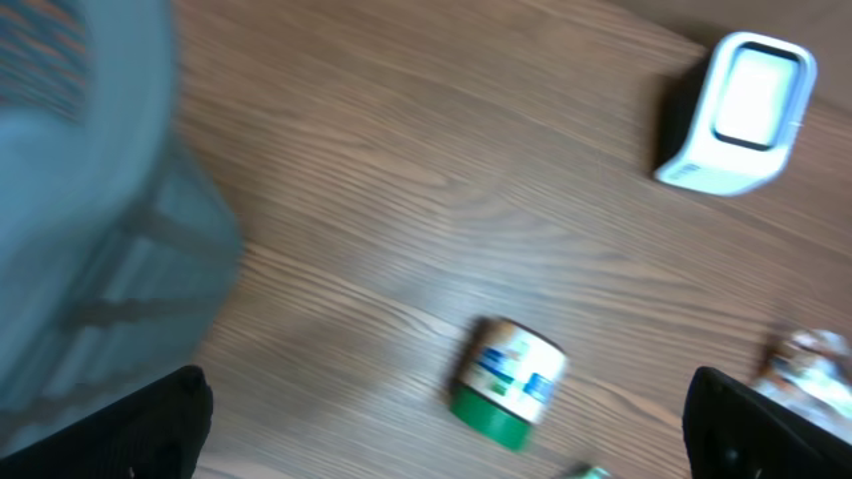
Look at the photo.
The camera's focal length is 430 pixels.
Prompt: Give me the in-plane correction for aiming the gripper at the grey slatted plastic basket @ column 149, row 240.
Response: Left by 4.1 inches, then up by 0.0 inches.

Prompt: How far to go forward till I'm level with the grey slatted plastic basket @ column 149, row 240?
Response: 3.0 inches.

